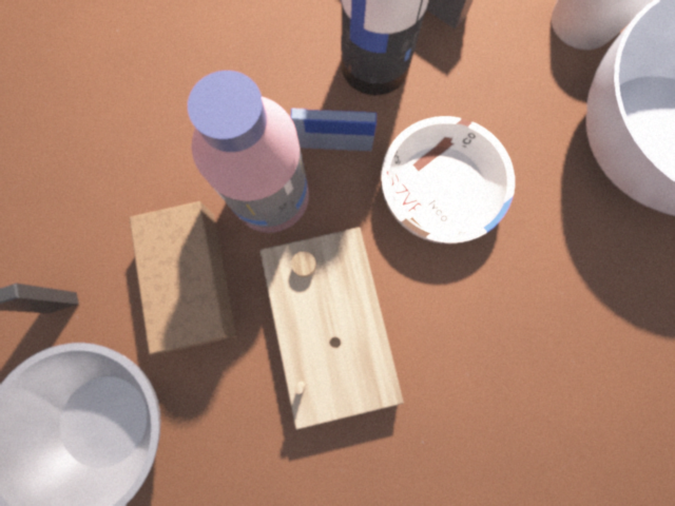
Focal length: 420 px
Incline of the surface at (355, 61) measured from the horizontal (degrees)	90
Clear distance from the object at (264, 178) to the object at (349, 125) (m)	0.012
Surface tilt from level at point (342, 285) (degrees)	0
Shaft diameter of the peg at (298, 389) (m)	0.004
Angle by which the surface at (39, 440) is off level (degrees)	57
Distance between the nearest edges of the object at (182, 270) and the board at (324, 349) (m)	0.028
